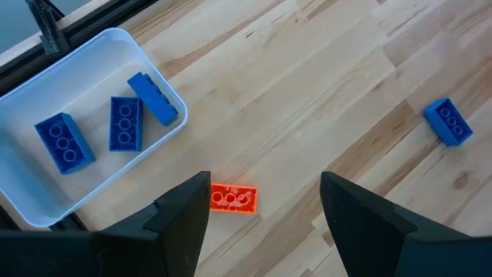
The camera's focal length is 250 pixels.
(1) What planar move lines the claw up with the red-orange block located at (234, 198), no forward motion?
[A] left by 2.6 cm, down by 11.5 cm [B] right by 2.6 cm, down by 11.5 cm [C] right by 2.6 cm, up by 11.5 cm [D] left by 2.6 cm, up by 11.5 cm
Solution: A
(2) What's the lateral misalignment of the blue block located at (58, 131) relative to the jaws?
[A] left by 22.6 cm [B] right by 22.6 cm
Solution: A
(3) How far forward is the blue block located at (58, 131), measured from the fingertips along where the gripper points?
[A] 33.7 cm [B] 17.0 cm
Solution: B
